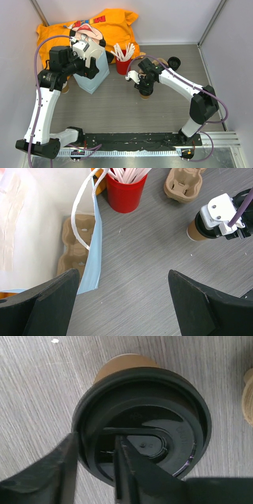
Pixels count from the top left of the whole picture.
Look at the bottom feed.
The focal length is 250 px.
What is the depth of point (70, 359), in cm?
22.9
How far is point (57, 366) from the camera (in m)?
0.23
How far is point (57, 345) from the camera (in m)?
0.22
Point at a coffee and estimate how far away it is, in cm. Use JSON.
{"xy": [150, 416], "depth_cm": 13.7}
